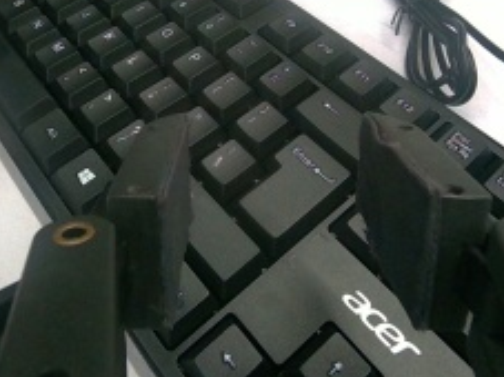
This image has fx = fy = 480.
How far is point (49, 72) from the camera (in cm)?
18.6
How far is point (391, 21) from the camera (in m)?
0.228
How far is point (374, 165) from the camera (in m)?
0.091
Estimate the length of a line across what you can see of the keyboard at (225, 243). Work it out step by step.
Actual span ≈ 12.9 cm
Endpoints: (145, 360), (359, 49)
Apparent span = √((359 - 145)² + (360 - 49)²) = 378 px
